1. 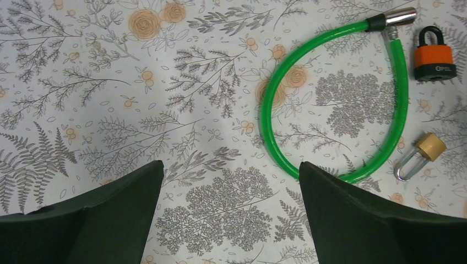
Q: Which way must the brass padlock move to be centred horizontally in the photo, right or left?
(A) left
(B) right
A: A
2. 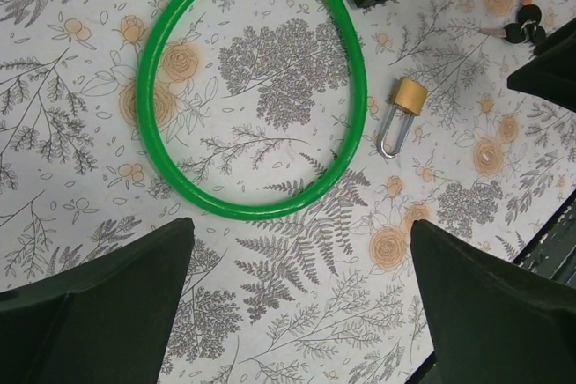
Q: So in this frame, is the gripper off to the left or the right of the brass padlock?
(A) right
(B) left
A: B
